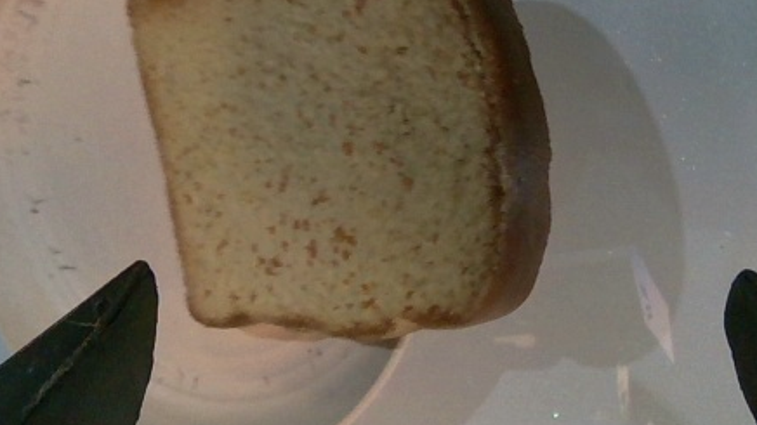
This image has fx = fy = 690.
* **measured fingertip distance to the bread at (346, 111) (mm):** 74
